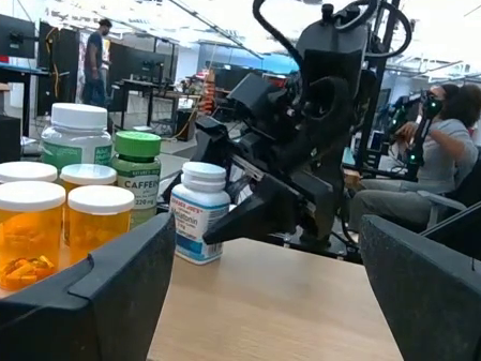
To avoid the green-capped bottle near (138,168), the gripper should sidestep right.
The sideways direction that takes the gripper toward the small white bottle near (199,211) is left.
